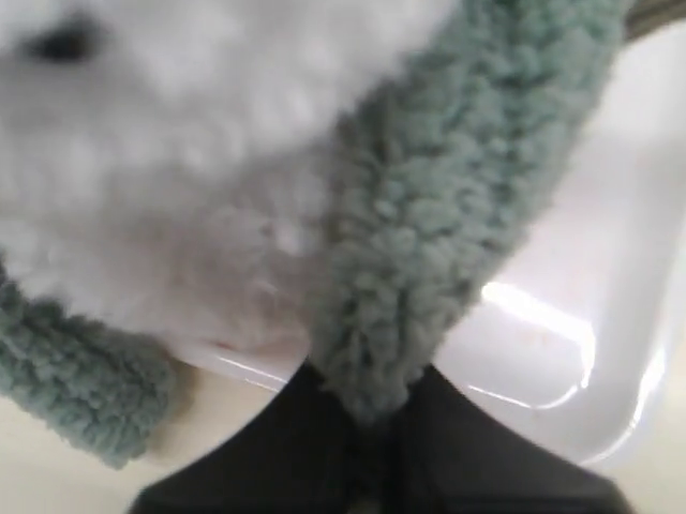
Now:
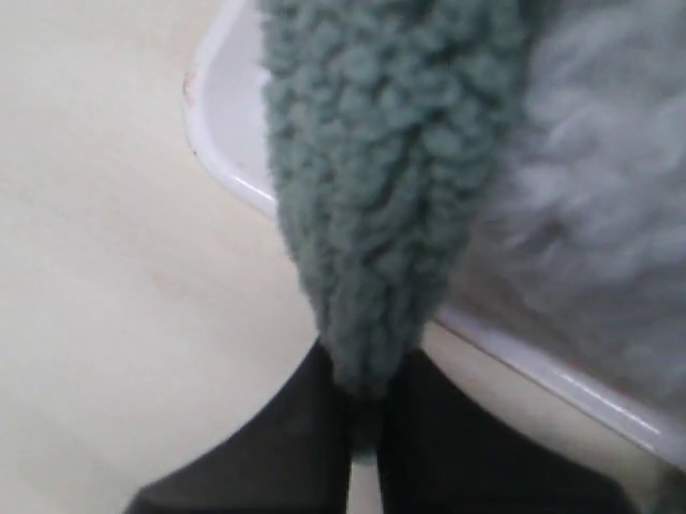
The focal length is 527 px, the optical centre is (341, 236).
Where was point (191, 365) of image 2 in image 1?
out of view
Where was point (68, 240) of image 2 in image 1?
out of view
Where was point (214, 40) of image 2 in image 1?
out of view
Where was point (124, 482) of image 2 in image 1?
out of view
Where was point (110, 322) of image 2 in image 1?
out of view
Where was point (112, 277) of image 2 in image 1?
out of view
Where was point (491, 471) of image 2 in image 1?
on the gripper
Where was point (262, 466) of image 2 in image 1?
on the gripper
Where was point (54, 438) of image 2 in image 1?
out of view
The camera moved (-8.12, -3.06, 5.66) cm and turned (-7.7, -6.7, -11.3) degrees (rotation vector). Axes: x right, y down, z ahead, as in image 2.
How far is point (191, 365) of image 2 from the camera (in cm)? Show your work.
In image 1: out of view, so can't triangulate
Estimated depth ≈ 15.4 cm
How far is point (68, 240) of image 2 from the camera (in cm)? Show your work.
In image 1: out of view, so can't triangulate
Estimated depth ≈ 16.8 cm
